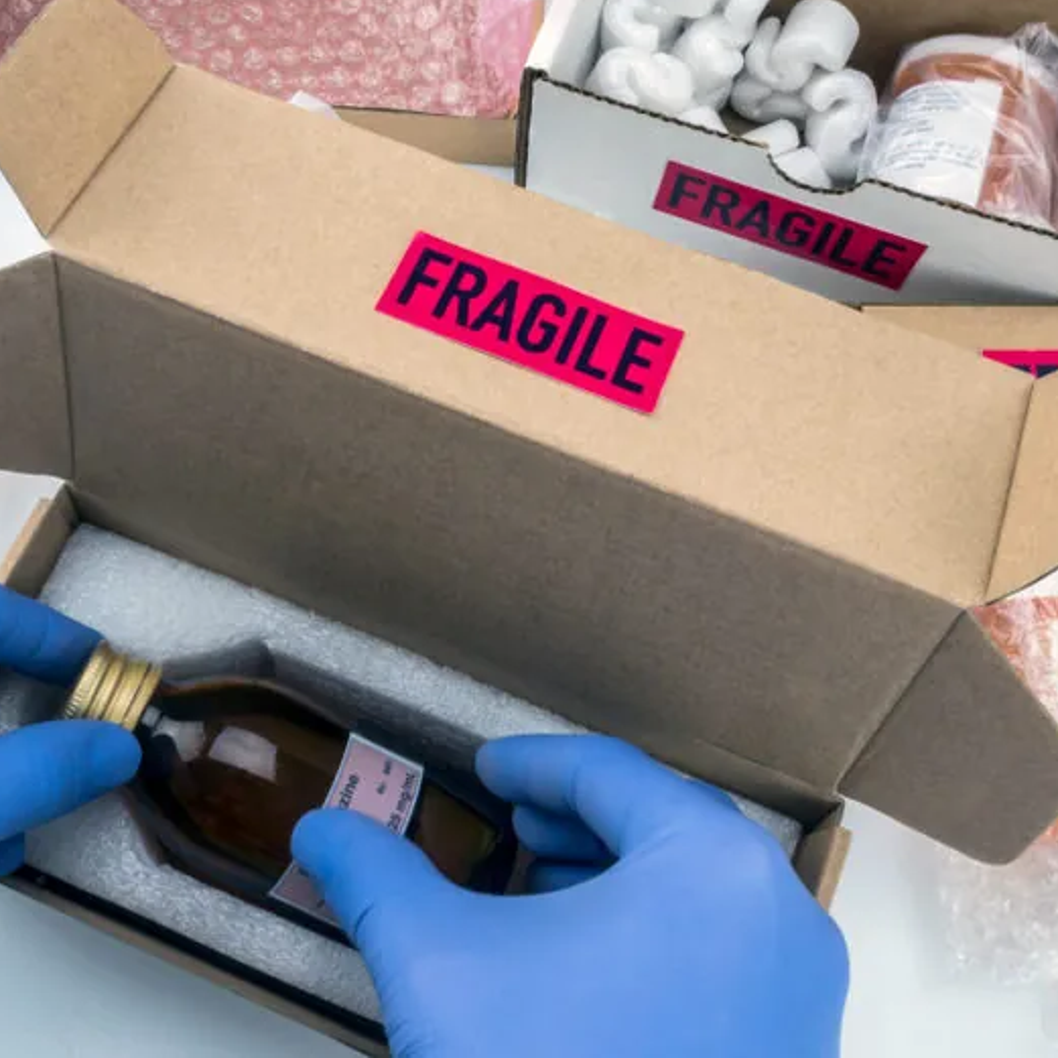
I'd like the distance from the camera to the amber glass bottle at column 279, row 780. Give it in centimeters. Answer: The camera is 33.9 cm from the amber glass bottle at column 279, row 780.
Depth-wise, which is further back, the cardboard box lid at column 713, row 439 or pixel column 1000, row 321? Answer: Pixel column 1000, row 321, it's more distant.
Checking: how far is the cardboard box lid at column 713, row 439 from the amber glass bottle at column 279, row 780, in centimeters? Answer: roughly 13.6 cm
If I'm looking through this camera, how far away is pixel column 1044, row 47, in centimeters? Answer: Approximately 41.6 cm.
Distance, pixel column 730, row 299 to pixel column 1000, row 321, in centimeters? Answer: It's about 12.1 cm.
Please compute the straight-line distance between pixel column 1044, row 47 and pixel column 701, row 510. Give it in centimeters. Answer: The distance is about 22.5 cm.
Work out how far pixel column 701, row 510 is from the camera's viewpoint. Give it in centimeters. Answer: I'd estimate 27.8 cm.
